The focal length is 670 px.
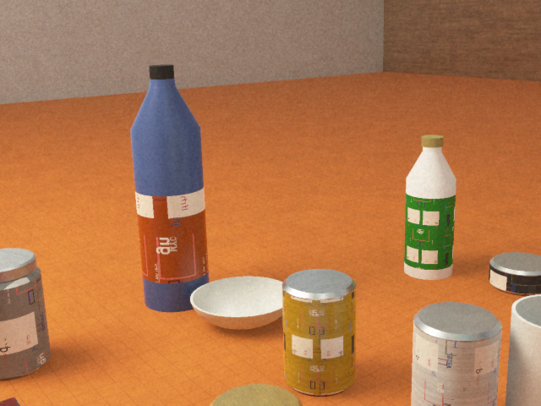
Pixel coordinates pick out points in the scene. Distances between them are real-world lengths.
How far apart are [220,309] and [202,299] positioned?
2.7 cm

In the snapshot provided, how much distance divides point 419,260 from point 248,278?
24.9 cm

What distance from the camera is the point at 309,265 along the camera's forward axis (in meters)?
1.030

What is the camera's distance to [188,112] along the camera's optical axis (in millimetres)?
842

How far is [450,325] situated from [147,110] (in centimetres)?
45.5

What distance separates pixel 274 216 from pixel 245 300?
1.390ft

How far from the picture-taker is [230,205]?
1.378 meters

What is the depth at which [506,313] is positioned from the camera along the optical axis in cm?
84.1

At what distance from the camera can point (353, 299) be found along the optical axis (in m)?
0.658

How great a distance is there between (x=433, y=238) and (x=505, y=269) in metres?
0.105

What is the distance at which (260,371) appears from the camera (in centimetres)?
72.0

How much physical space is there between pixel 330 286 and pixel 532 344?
0.192 meters

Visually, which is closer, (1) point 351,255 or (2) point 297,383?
(2) point 297,383

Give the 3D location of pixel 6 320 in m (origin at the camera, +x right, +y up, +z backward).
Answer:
(-0.271, -0.120, -0.699)

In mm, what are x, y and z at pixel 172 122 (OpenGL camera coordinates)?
(-119, 98, -823)

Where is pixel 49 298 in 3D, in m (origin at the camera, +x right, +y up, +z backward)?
(-0.304, -0.131, -0.936)

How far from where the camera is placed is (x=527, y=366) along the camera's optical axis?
1.839ft

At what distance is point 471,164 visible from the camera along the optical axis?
5.574 feet

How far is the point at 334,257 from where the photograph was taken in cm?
106.0
